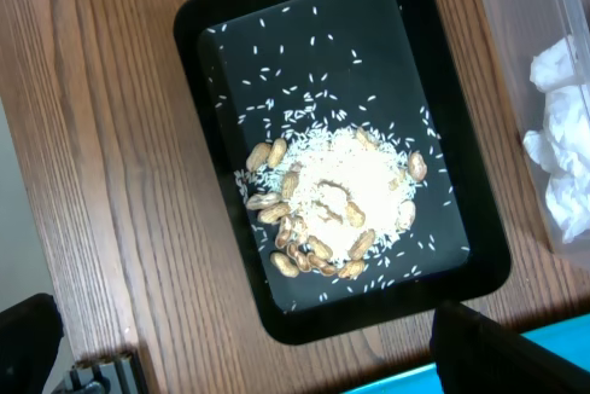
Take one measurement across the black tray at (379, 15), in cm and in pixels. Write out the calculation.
Physical size ~ 19.4 cm
Edge pixels: (218, 180), (465, 106)
Size in pixels = sqrt((465 - 218)**2 + (180 - 106)**2) = 258 px
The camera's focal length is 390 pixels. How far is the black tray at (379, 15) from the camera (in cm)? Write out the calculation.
Distance = focal length * physical size / size in pixels = 390 * 19.4 / 258 = 29.3 cm
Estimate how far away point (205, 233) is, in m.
0.334
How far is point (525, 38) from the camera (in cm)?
27.5
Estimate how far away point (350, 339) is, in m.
0.328
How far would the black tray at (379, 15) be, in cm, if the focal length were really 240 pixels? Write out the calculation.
Distance = focal length * physical size / size in pixels = 240 * 19.4 / 258 = 18.0 cm
